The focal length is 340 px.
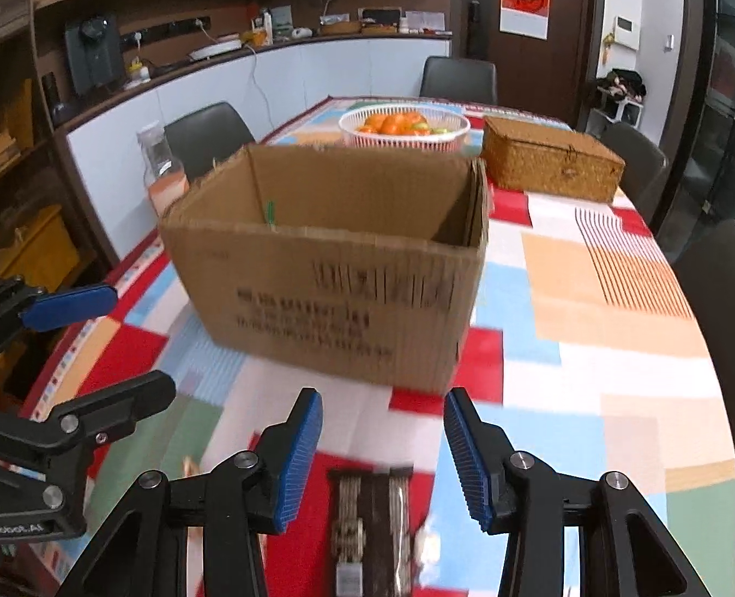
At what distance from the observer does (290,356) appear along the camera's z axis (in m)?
0.285

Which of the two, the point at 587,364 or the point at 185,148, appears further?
the point at 185,148

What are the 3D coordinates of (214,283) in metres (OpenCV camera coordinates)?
(-0.118, -0.012, 0.240)

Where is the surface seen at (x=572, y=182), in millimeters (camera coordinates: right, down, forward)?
(358, -207, 488)

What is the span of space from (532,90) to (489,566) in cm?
257.8

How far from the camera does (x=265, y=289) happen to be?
0.742ft

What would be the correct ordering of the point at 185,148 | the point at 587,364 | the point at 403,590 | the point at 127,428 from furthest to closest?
the point at 185,148, the point at 587,364, the point at 403,590, the point at 127,428

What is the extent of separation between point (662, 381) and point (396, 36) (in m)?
2.017

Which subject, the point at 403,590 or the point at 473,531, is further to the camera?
the point at 473,531

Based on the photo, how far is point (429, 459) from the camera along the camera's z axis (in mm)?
234

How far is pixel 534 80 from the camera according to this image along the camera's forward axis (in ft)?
5.816

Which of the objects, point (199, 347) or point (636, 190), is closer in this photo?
point (199, 347)

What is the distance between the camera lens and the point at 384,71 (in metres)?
1.649

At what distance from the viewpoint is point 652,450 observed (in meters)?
0.202

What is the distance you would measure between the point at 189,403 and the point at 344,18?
2330mm

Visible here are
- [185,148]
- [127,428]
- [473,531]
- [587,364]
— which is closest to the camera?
[127,428]

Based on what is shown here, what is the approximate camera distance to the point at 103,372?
298mm

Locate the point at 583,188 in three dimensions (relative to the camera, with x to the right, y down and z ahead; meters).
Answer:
(0.385, -0.201, 0.490)

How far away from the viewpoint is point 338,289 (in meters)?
0.204

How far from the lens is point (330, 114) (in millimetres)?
915

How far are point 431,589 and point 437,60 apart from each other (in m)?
1.894

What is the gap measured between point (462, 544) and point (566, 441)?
0.123 metres

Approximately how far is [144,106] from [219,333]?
106.0 cm
